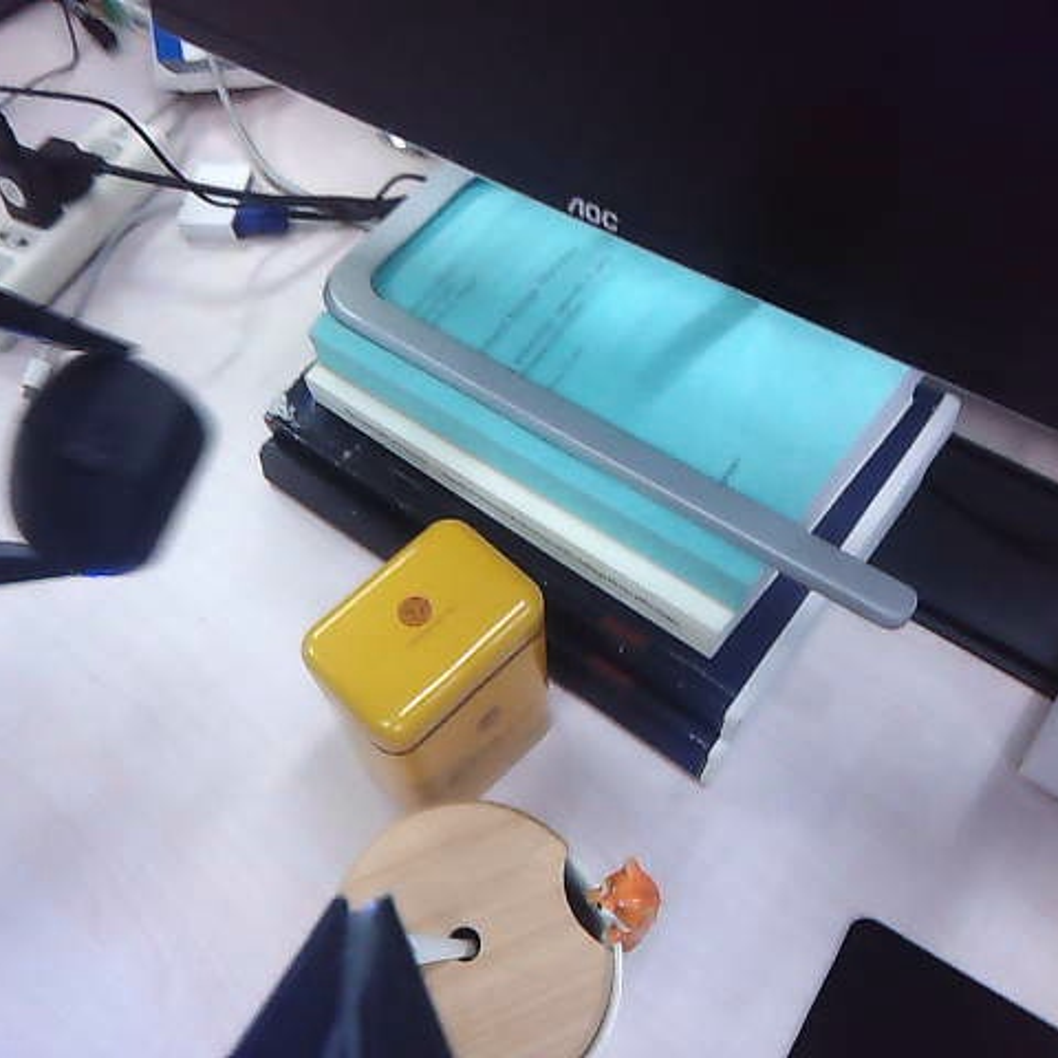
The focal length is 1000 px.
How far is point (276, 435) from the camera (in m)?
0.56
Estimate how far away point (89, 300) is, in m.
0.67
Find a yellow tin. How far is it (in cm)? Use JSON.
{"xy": [428, 655], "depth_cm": 36.6}
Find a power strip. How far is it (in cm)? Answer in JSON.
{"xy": [31, 263], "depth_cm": 64.4}
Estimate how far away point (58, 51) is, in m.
0.83
